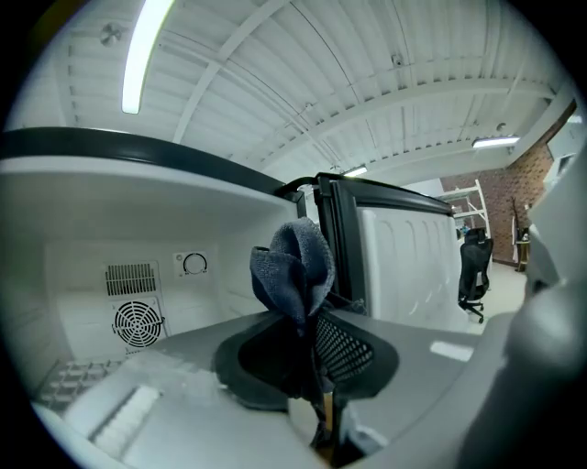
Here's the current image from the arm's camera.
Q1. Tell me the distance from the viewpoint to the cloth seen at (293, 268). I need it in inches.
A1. It's 3.9 in away.

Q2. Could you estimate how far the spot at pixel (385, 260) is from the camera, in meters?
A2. 0.157 m or so.

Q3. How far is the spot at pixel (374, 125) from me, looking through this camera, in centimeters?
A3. 162.3 cm from the camera.

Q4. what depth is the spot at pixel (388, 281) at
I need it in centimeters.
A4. Approximately 15.6 cm.

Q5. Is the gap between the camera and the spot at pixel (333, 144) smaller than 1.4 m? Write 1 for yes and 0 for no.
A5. 0

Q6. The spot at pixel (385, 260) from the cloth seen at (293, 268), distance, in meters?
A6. ~0.127 m

